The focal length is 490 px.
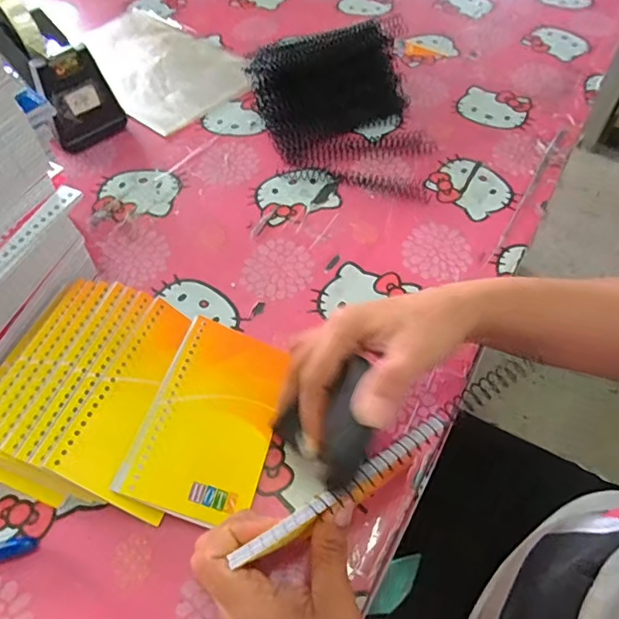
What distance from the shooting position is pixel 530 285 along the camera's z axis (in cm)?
30.8

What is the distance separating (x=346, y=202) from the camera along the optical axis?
478mm

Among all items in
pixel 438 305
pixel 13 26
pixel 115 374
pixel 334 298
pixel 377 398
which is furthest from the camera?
pixel 13 26

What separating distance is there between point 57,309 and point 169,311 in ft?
0.250

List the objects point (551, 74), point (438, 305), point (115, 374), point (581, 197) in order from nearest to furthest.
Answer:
point (438, 305)
point (115, 374)
point (551, 74)
point (581, 197)

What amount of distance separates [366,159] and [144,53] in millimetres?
344

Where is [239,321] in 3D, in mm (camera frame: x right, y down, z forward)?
(-58, 10, 403)

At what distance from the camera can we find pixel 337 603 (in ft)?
0.792

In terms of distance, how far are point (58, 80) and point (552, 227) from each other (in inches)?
60.63

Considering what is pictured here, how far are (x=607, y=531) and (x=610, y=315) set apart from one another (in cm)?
14.5

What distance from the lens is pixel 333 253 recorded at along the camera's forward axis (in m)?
0.442

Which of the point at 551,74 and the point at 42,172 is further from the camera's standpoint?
the point at 551,74

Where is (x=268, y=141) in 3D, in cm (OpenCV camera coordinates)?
(-4.4, -17.9, 52.2)

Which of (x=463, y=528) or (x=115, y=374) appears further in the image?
(x=463, y=528)

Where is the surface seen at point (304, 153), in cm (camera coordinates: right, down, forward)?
(-0.5, -16.3, 50.9)

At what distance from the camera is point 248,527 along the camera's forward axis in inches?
9.75

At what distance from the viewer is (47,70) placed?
1.517 ft

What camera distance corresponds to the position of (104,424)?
0.998 ft

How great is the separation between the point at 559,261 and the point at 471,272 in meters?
1.291

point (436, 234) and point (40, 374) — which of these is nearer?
point (40, 374)

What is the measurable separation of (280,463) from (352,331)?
118mm

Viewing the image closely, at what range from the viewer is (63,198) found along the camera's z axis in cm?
31.6

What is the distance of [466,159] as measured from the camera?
1.680 ft
